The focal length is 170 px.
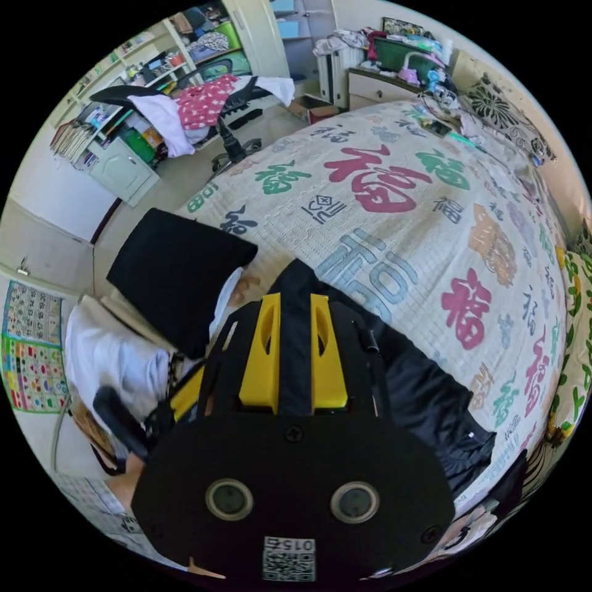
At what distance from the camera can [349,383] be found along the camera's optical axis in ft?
0.207

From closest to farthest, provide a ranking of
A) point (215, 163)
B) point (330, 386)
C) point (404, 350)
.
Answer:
point (330, 386)
point (404, 350)
point (215, 163)

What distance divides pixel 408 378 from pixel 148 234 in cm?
45.9

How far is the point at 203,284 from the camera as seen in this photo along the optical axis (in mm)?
207

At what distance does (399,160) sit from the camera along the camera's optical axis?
0.255m

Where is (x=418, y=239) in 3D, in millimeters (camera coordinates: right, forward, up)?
(183, 208, 88)

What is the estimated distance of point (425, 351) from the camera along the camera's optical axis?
18.4cm

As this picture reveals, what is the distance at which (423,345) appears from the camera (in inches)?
7.34

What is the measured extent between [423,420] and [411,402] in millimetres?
41

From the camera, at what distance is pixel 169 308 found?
20.1 cm

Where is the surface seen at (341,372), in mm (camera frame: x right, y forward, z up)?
(20, 67, -31)

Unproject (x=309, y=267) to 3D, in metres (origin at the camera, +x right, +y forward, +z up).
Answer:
(0.019, 0.213, 0.040)

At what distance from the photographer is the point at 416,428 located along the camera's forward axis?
0.529 feet

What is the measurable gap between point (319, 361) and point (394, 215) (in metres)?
0.261

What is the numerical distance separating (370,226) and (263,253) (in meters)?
0.163

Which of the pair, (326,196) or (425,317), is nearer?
(425,317)

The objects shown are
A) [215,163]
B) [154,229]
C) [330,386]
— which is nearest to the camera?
[330,386]

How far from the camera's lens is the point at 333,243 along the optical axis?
230 millimetres

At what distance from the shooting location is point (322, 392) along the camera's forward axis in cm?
6.1

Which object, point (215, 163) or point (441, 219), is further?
point (215, 163)

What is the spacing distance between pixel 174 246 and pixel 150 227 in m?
0.099

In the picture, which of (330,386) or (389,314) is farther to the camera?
(389,314)

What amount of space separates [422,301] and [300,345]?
0.573 feet
